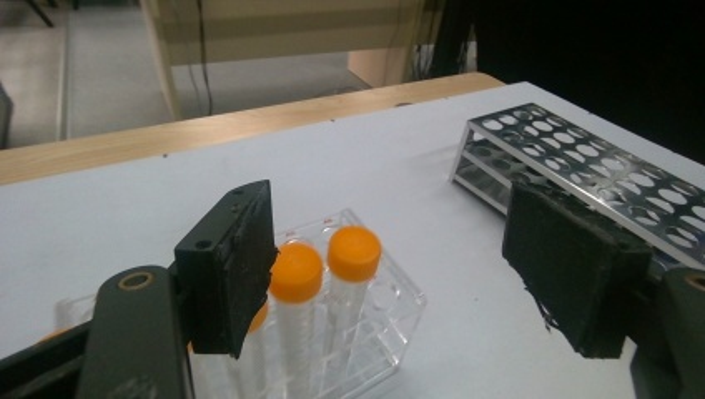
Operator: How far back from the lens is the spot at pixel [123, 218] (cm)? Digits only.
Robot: 30.1
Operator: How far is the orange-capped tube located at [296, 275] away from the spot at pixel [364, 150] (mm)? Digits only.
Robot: 304
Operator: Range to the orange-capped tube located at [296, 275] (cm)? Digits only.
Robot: 12.8
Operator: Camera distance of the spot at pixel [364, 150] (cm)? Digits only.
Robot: 41.8
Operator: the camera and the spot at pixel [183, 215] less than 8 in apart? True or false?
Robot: false
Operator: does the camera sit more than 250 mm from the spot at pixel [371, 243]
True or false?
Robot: false
